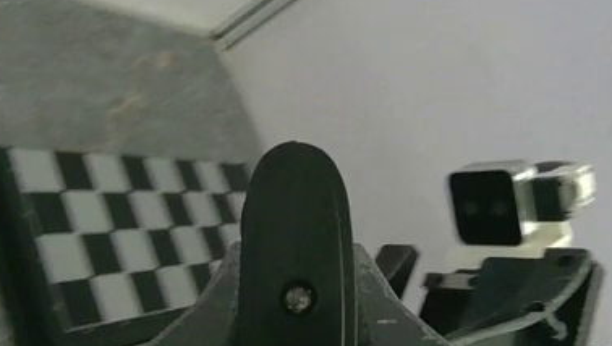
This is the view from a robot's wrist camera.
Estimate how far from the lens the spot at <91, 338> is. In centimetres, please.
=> About 49.0 centimetres from the camera.
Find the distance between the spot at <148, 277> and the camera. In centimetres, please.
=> I'd say 56.5 centimetres.
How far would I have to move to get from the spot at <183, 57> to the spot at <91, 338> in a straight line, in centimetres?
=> Just about 44.3 centimetres.
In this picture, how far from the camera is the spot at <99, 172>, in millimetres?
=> 574 millimetres or so.
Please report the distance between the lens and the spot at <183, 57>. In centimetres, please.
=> Somewhere near 85.1 centimetres.
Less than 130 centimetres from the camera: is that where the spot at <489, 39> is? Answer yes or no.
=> Yes
